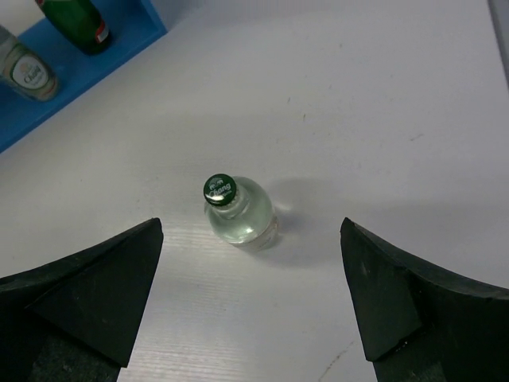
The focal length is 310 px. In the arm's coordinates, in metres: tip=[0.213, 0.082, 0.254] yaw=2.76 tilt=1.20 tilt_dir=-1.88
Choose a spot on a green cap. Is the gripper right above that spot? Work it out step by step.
Green cap: at (219, 189)
Spot straight below the gripper: (294, 268)
Gap right in the picture ≈ -0.042 m
Gap up in the picture ≈ 0.048 m
Picture right, in the arm's axes = (cos(yaw), sin(yaw)) = (cos(2.76), sin(2.76)) = (-0.928, 0.372)
Picture up, in the arm's axes = (-sin(yaw), cos(yaw)) = (-0.372, -0.928)
Move = gap right × picture right + gap up × picture up = -0.042 × (-0.928, 0.372) + 0.048 × (-0.372, -0.928) = (0.021, -0.060) m
Goal = tip + move = (0.213, 0.082) + (0.021, -0.060) = (0.234, 0.022) m
Length of the move = √(0.021² + (-0.060)²) = 0.064 m
Lined up (within 0.02 m)? 0.064 ≥ 0.02, so no
